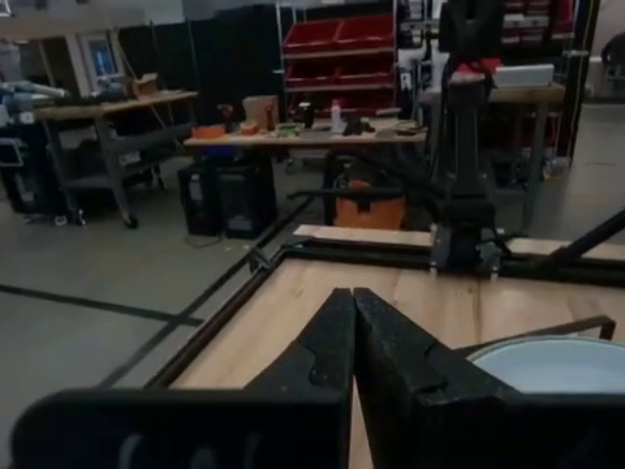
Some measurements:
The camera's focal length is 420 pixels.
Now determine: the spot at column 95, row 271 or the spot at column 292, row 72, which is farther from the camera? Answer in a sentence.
I think the spot at column 292, row 72.

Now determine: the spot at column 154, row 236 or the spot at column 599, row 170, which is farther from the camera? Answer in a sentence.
I think the spot at column 599, row 170.

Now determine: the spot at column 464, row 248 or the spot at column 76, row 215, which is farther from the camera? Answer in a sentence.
I think the spot at column 76, row 215.

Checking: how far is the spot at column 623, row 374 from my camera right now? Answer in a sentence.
I'd estimate 29 centimeters.

